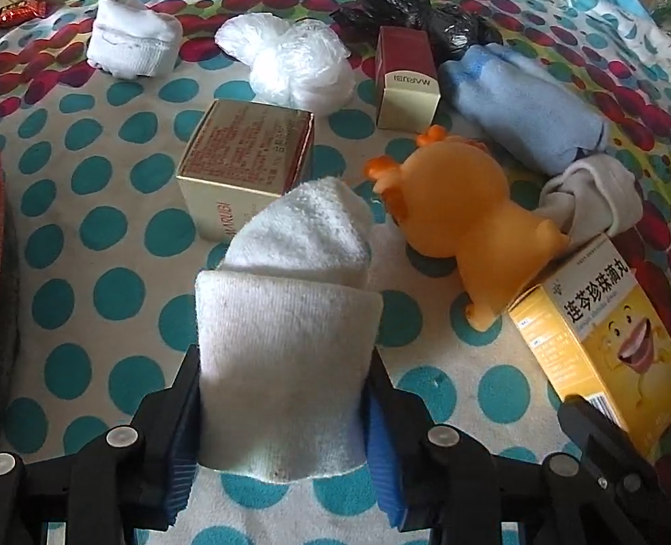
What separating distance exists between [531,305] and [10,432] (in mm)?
224

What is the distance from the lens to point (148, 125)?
8.09 inches

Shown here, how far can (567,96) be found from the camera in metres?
0.178

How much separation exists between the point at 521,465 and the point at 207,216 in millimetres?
138

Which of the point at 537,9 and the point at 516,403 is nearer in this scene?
the point at 516,403

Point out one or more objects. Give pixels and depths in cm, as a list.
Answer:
- rolled white sock (285, 334): 9.3 cm

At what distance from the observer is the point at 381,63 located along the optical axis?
201mm

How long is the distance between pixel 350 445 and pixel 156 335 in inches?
3.90

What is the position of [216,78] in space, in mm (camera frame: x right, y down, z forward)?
(-70, -117, 226)

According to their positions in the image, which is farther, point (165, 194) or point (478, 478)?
point (165, 194)

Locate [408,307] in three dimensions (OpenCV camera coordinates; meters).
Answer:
(0.030, 0.015, 0.172)

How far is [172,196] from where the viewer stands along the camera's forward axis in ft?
0.611

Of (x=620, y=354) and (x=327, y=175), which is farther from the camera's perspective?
(x=327, y=175)

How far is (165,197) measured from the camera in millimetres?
186

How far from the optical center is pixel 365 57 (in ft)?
0.794

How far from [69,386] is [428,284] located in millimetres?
158

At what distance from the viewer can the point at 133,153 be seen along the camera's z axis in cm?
19.6

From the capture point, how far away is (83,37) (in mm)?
242
